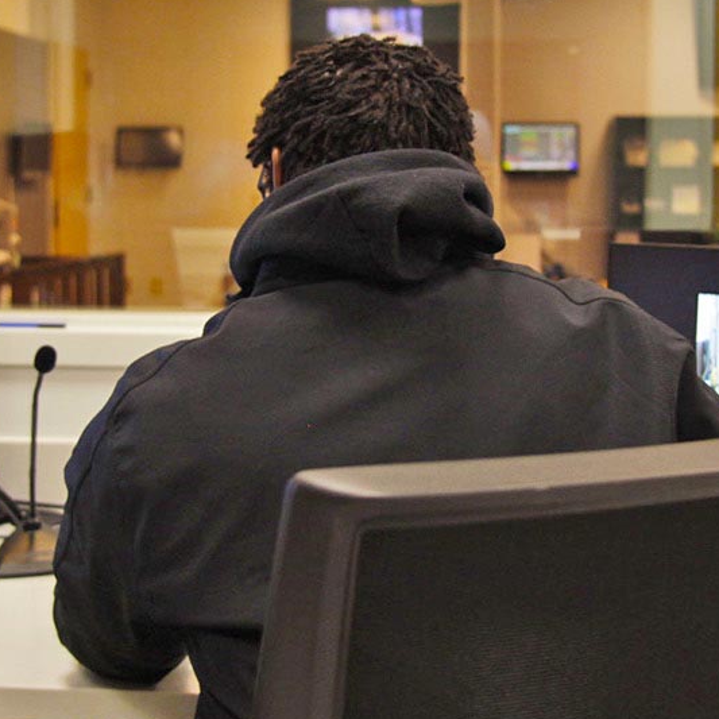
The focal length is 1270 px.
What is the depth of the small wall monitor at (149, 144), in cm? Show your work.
Endpoints: (113, 147), (184, 147)
Physical span: about 36.1 cm
Apparent span = 184 - 113 = 71 px
Distance from the camera = focal length * physical span / apparent span = 1270 * 36.1 / 71 = 645.7 cm
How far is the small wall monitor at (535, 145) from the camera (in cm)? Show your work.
Endpoints: (501, 148), (579, 148)
Physical span: about 31.4 cm
Apparent span = 579 - 501 = 78 px
Distance from the camera = focal length * physical span / apparent span = 1270 * 31.4 / 78 = 511.3 cm
